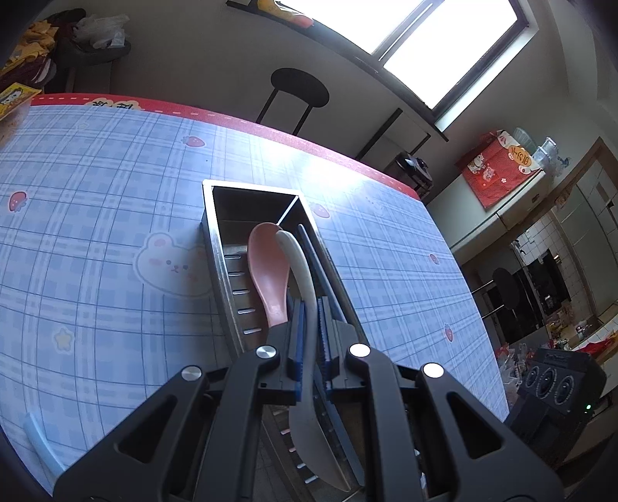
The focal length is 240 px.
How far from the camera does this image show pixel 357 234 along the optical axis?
0.315 meters

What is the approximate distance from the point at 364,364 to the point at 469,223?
1.796 m

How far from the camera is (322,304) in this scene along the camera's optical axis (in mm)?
115

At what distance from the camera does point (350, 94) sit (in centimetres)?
101.0

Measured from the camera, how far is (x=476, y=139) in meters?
1.380

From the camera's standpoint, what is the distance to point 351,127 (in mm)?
1193

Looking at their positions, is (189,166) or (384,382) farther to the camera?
(189,166)

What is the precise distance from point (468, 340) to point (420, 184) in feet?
3.291

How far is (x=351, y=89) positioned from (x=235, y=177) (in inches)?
41.69

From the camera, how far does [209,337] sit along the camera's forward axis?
14.5cm

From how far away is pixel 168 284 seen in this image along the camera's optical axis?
0.489ft

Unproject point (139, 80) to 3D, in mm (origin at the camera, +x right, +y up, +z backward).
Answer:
(-713, 703, -612)

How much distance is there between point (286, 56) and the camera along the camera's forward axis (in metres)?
0.766

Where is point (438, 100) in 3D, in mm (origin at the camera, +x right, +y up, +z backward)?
(910, 1037, -1256)

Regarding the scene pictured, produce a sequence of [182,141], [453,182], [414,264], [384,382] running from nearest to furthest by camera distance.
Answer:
1. [384,382]
2. [182,141]
3. [414,264]
4. [453,182]

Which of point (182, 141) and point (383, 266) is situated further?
point (383, 266)

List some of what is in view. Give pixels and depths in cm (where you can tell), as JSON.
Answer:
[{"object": "long steel utensil tray", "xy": [216, 247], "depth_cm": 14.4}, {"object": "light blue utensil", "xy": [37, 436]}, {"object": "white spoon", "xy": [297, 263], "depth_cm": 13.0}, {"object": "pink spoon", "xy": [267, 270], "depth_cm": 18.9}, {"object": "dark blue chopstick", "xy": [315, 255], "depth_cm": 19.7}, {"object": "black stool", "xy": [299, 91], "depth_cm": 77.9}]

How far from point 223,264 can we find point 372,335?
0.166m
